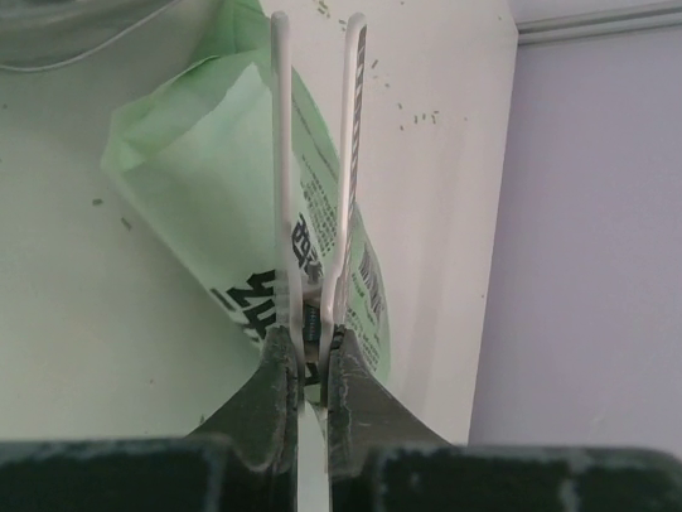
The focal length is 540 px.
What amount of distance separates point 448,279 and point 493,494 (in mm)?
629

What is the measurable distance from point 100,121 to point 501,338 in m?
0.729

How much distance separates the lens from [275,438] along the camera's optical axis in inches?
2.96

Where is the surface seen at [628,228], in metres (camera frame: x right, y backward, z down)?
(0.411, -0.786, -0.038)

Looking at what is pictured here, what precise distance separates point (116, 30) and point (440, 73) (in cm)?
43.1

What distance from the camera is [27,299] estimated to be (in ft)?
0.678

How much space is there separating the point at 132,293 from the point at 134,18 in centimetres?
12.0

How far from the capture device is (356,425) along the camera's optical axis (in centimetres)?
8.0

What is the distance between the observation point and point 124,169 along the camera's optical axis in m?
0.156

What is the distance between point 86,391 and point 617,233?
2.504 feet

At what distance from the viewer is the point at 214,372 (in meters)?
0.304

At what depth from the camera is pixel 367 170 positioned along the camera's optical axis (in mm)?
452

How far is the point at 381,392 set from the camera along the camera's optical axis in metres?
0.095

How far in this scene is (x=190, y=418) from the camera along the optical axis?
0.289 meters

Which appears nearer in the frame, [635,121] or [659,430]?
[659,430]

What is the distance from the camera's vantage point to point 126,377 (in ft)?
0.823

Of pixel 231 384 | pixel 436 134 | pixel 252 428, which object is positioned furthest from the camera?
pixel 436 134

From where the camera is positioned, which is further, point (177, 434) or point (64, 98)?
point (177, 434)

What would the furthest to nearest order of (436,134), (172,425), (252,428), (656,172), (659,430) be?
(656,172)
(659,430)
(436,134)
(172,425)
(252,428)

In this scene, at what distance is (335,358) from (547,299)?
2.539 ft

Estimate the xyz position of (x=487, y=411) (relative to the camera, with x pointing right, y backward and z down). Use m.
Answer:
(0.226, -0.835, 0.241)

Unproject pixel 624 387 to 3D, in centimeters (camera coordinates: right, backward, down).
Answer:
(39.2, -75.3, 18.3)

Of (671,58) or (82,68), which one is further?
(671,58)
